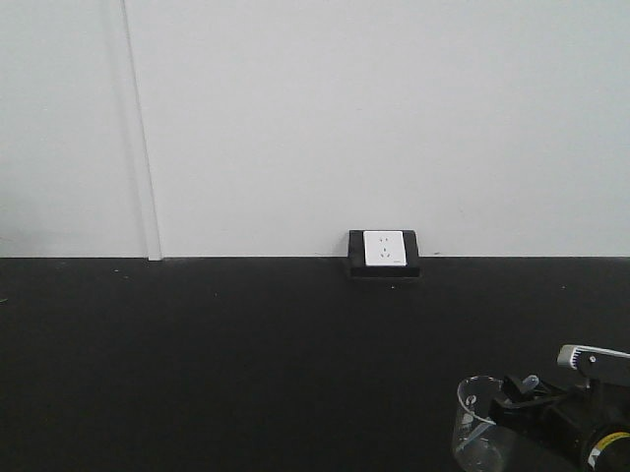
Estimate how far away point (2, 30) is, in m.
0.898
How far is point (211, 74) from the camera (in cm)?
93.9
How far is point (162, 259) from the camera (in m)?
1.091
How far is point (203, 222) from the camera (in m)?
1.065
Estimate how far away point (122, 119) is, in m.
0.981
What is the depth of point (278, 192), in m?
1.040
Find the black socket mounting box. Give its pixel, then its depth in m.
(371, 253), 1.025 m
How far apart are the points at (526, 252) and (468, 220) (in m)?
0.168
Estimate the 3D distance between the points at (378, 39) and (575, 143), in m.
0.462
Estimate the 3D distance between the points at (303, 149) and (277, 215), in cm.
15.9
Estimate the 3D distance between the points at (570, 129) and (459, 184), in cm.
24.3
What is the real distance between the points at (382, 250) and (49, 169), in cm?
72.1
